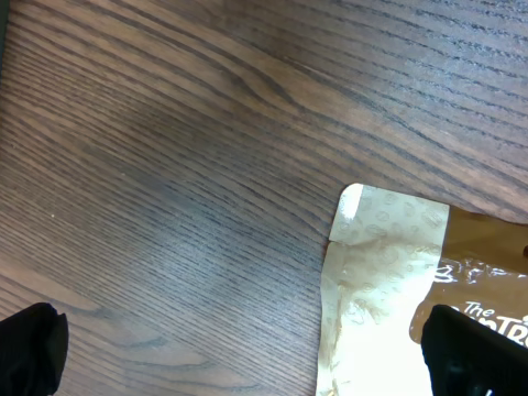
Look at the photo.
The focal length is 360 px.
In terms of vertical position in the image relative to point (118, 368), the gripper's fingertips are further up.
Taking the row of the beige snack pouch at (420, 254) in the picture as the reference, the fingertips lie below it.
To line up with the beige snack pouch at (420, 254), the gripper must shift right.
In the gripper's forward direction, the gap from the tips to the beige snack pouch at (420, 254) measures 6.0 cm.
